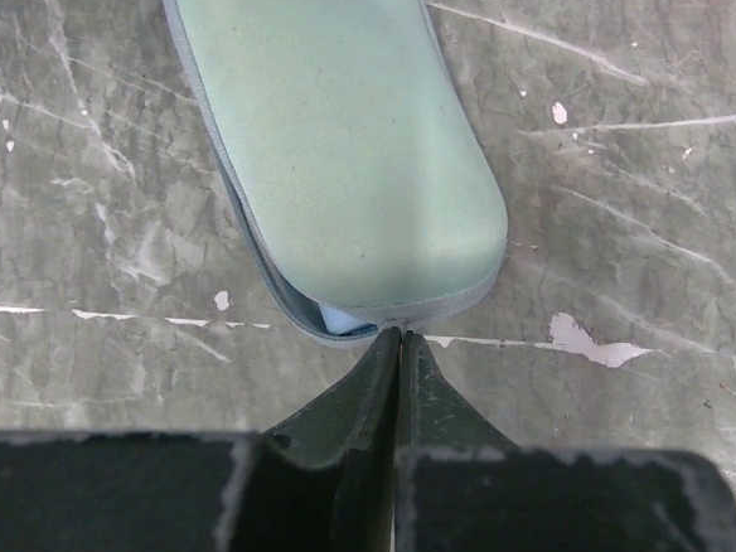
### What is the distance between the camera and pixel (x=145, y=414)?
approximately 210 mm

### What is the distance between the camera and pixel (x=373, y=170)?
approximately 143 mm

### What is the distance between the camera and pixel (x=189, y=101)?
approximately 230 mm

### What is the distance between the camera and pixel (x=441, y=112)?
approximately 153 mm

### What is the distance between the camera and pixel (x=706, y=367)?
approximately 166 mm

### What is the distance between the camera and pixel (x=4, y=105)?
approximately 252 mm

